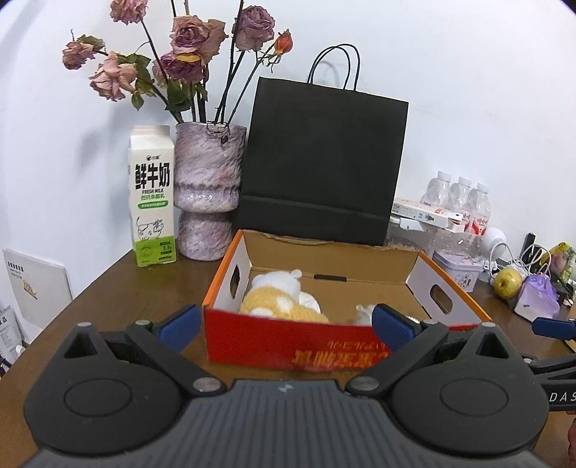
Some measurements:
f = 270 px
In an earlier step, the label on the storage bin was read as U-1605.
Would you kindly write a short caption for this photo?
Gripper facing a cluttered tabletop with an open box
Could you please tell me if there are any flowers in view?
Yes, there are flowers in view.
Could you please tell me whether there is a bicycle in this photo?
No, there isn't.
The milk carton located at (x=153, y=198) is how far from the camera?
Estimated at 0.389 m.
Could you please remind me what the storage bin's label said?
U-1605
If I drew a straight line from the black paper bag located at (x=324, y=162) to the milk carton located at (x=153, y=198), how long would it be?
Straight line: 0.280 m.
